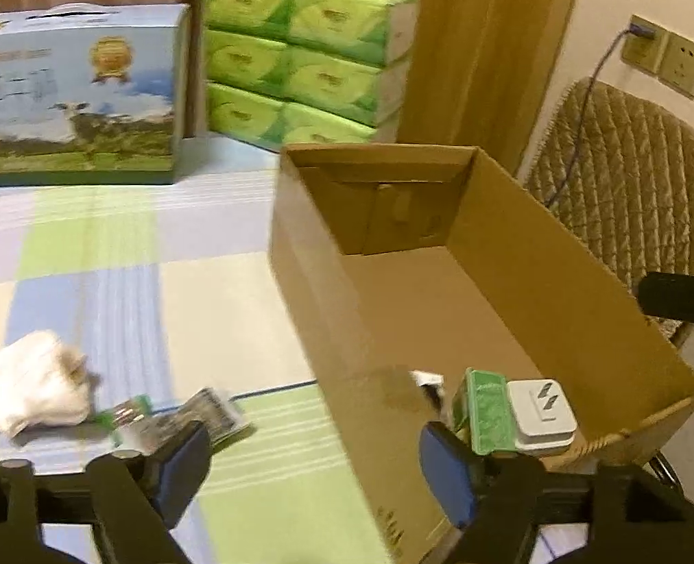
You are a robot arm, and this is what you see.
what's the real distance the spot at pixel <101, 129> to the spot at pixel <607, 484>
Measure in inches.
Roughly 23.0 inches.
Out of the spot at pixel <101, 129> and the spot at pixel <371, 530>, which one is the farther away?
The spot at pixel <101, 129>.
Check whether the spot at pixel <13, 216> lies at a greater depth than the spot at pixel <352, 418>.
Yes.
Camera distance of the spot at pixel <27, 471>? Measure in inches.
Roughly 3.1 inches.
Could you check which is nearer to the camera, the spot at pixel <428, 73> or the spot at pixel <607, 484>?
The spot at pixel <607, 484>.
Taking depth into account, what's the distance between the spot at pixel <27, 471> and the spot at pixel <371, 530>? Measure in inches.
Roughly 10.9 inches.
Not the pixel distance, the real one: how far is the spot at pixel <428, 73> from the spot at pixel <13, 216>? Measure in inches.
Roughly 25.3 inches.
